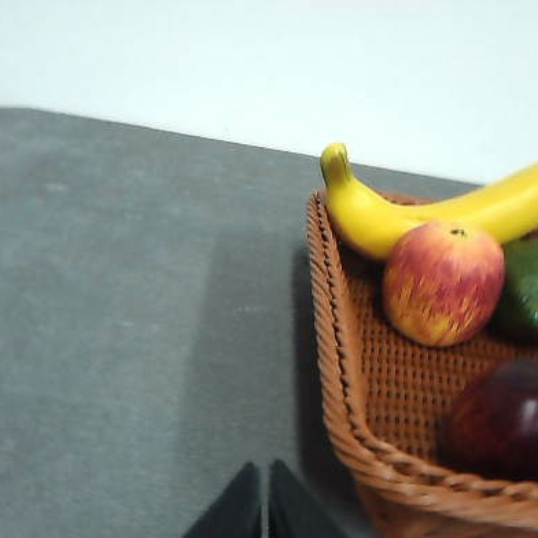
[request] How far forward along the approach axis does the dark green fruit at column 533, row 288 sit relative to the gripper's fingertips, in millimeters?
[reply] 258 millimeters.
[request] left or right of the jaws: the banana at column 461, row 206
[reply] Right.
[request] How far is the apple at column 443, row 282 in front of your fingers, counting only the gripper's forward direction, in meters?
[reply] 0.23 meters.
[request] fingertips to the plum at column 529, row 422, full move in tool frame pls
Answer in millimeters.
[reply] 105 millimeters right; 53 millimeters down; 119 millimeters forward.
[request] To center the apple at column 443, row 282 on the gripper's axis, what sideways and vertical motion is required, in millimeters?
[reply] 99 millimeters right; 26 millimeters down.
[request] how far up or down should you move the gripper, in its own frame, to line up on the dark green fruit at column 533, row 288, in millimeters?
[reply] 38 millimeters down.
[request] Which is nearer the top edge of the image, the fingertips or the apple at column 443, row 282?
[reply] The apple at column 443, row 282.
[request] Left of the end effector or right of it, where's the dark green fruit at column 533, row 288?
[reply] Right.
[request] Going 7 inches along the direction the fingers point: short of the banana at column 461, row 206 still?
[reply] Yes.
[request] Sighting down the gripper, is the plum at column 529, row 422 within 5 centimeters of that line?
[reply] No.
